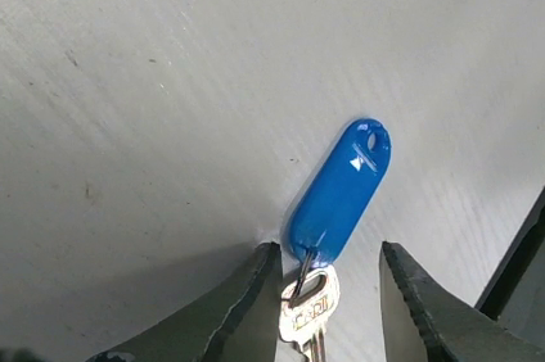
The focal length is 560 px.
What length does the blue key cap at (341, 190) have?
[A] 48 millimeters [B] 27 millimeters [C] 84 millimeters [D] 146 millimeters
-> [A]
